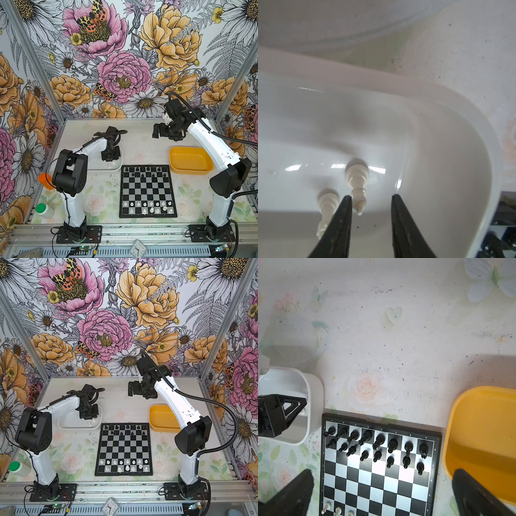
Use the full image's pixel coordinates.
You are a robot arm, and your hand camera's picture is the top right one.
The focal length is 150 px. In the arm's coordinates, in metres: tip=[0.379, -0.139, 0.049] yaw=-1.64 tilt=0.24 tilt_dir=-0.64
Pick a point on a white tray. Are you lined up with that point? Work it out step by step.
White tray: at (465, 106)
Spot straight below the gripper: (367, 183)
Error right in the picture ≈ 0.030 m
Error up in the picture ≈ 0.064 m
Picture right, in the arm's axes = (cos(yaw), sin(yaw)) = (cos(-1.64), sin(-1.64)) = (-0.069, -0.998)
Picture up, in the arm's axes = (-sin(yaw), cos(yaw)) = (0.998, -0.069)
Move = error right * picture right + error up * picture up = 0.030 * (-0.069, -0.998) + 0.064 * (0.998, -0.069) = (0.062, -0.034) m
New position = tip + move = (0.379, -0.139) + (0.062, -0.034) = (0.441, -0.173) m
Length of the move = sqrt(0.062^2 + (-0.034)^2) = 0.071 m
Lined up (within 0.02 m)? 0.071 >= 0.02, so no
